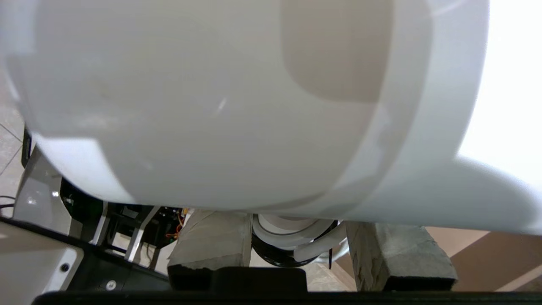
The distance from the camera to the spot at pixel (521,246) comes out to 0.483 meters.
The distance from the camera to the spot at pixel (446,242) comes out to 0.562 meters.
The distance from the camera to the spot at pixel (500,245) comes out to 0.507 meters.
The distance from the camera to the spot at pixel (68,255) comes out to 0.351 meters.
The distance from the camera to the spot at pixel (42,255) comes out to 0.337 meters.
